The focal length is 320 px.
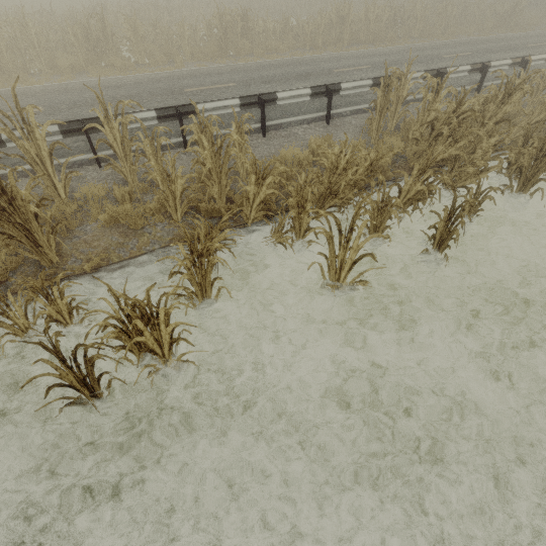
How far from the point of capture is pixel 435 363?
450 cm

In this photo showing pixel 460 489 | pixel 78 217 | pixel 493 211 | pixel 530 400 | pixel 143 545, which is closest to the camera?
pixel 143 545

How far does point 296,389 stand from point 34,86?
14046 mm

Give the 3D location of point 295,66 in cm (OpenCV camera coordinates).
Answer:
(94, -836, 1350)

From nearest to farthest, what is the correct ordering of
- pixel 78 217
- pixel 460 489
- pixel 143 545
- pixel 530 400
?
pixel 143 545
pixel 460 489
pixel 530 400
pixel 78 217

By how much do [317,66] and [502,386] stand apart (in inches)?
534

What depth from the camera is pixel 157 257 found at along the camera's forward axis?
5.53 metres

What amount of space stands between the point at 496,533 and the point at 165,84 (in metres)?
13.7

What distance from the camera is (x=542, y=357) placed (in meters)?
4.54

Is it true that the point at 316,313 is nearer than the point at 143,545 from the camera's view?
No

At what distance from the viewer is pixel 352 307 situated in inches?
209

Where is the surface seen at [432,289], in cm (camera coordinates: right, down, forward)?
(278, 30, 557)

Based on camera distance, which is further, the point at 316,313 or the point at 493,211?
the point at 493,211

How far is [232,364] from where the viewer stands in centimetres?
450

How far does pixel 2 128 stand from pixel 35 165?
0.62 metres

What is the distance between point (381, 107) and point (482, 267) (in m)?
4.36

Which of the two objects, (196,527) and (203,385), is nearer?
(196,527)

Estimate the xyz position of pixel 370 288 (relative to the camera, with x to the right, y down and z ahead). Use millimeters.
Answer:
(1712, 288, 5620)

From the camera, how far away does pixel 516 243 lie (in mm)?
6507

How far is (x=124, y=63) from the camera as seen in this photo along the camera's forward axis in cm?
1402

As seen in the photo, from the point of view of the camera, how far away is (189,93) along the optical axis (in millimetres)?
10638

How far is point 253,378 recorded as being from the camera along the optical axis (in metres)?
4.34
